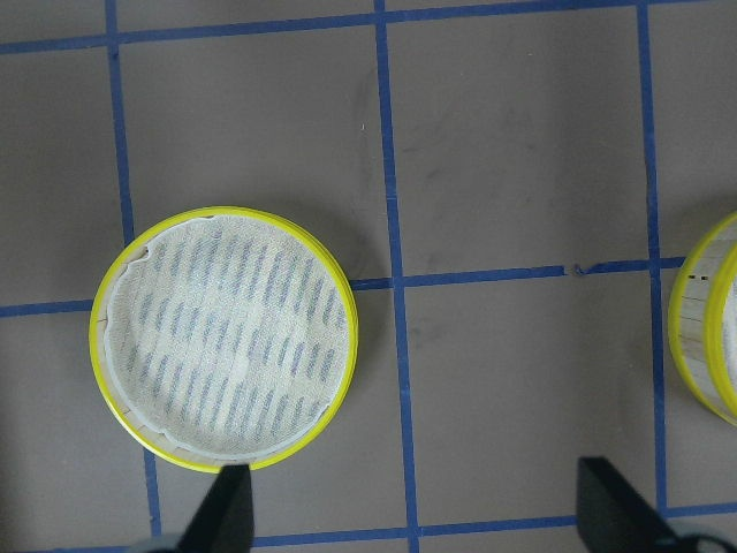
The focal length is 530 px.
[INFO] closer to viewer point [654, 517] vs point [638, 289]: point [654, 517]
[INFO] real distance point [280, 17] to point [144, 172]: 18.7 centimetres
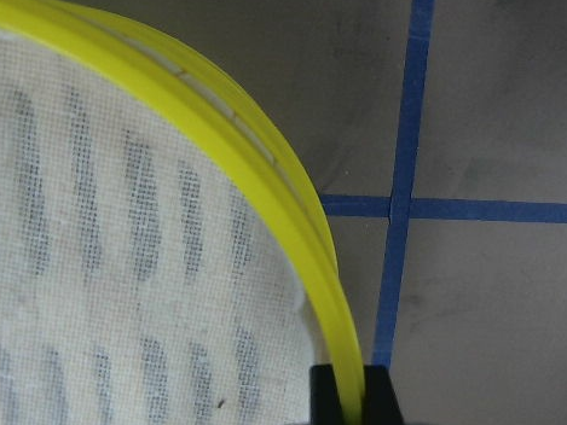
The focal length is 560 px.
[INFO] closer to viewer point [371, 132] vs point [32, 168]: point [32, 168]
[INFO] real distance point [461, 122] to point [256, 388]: 15.4 centimetres
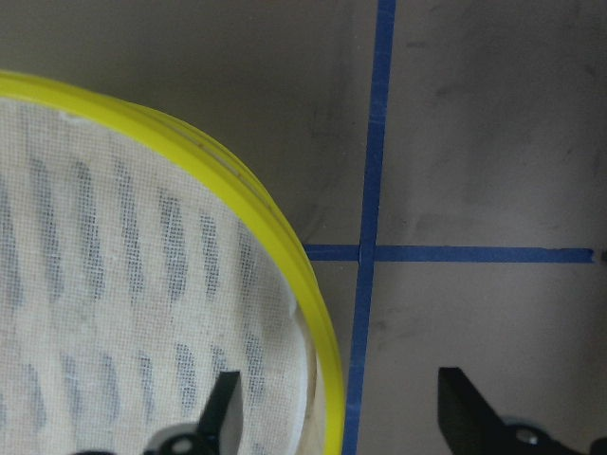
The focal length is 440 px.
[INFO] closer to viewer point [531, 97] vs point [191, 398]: point [191, 398]
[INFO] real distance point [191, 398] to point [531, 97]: 24.6 centimetres
